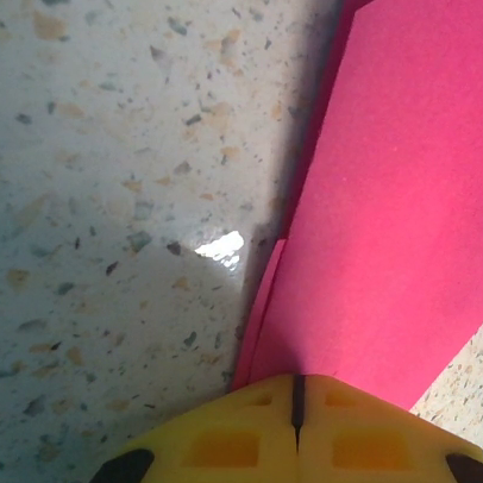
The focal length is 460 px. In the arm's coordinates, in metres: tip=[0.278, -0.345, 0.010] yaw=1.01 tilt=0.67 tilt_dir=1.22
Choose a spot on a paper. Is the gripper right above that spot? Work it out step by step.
Paper: pixel (414, 230)
Going straight down, the gripper lands at: (291, 394)
Error right in the image ≈ 0.031 m
Error up in the image ≈ 0.030 m
Image right, in the arm's axes = (cos(yaw), sin(yaw)) = (cos(1.01), sin(1.01)) = (0.532, 0.847)
Image up, in the arm's axes = (-sin(yaw), cos(yaw)) = (-0.847, 0.532)
Move = error right * image right + error up * image up = 0.031 * (0.532, 0.847) + 0.030 * (-0.847, 0.532) = (-0.009, 0.042) m
New position = tip + move = (0.278, -0.345) + (-0.009, 0.042) = (0.269, -0.303) m
Length of the move = sqrt((-0.009)^2 + 0.042^2) = 0.043 m
Lined up (within 0.02 m)? 0.043 >= 0.02, so no
